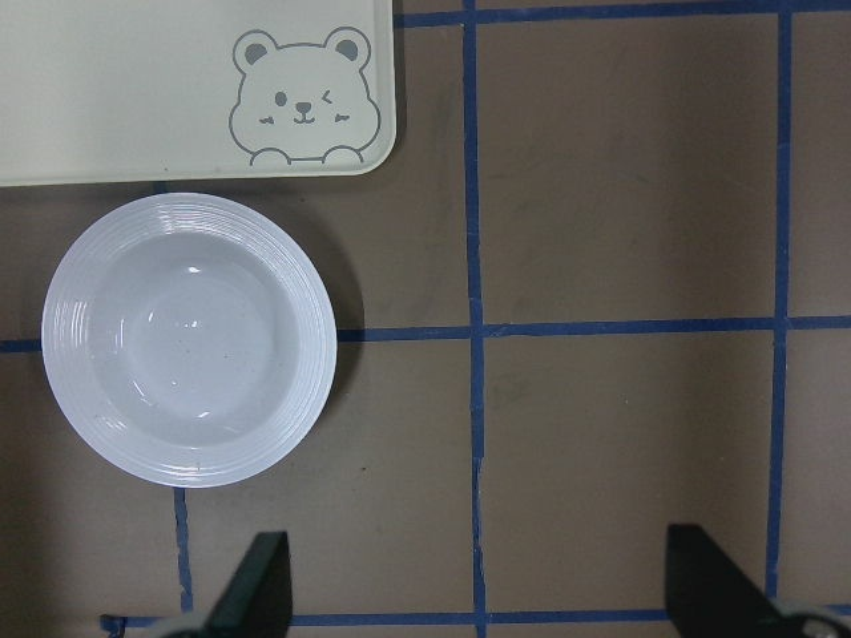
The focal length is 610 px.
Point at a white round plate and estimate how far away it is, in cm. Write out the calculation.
Pixel: (186, 356)
Endpoints: (41, 340), (337, 340)
Apparent size = 337 - 41 = 296 px
Physical size: about 22.2 cm
Depth = focal length * physical size / apparent size = 610 * 22.2 / 296 = 45.8 cm
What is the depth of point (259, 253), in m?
0.453
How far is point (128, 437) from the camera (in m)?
0.471
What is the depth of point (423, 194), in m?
0.477
